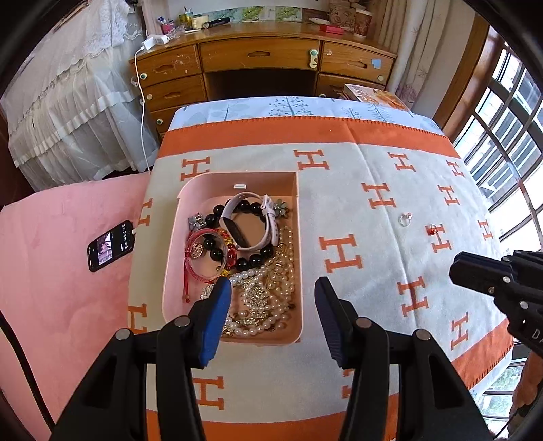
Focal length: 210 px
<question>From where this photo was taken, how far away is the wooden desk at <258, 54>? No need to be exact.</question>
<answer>63 cm</answer>
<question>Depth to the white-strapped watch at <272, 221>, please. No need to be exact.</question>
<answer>21 cm</answer>
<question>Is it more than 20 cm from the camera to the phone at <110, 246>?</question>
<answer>Yes</answer>
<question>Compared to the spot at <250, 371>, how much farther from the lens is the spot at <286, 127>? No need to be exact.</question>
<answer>15 cm</answer>
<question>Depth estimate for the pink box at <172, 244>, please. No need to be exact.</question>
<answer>19 cm</answer>
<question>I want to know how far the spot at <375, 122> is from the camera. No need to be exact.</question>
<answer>35 cm</answer>
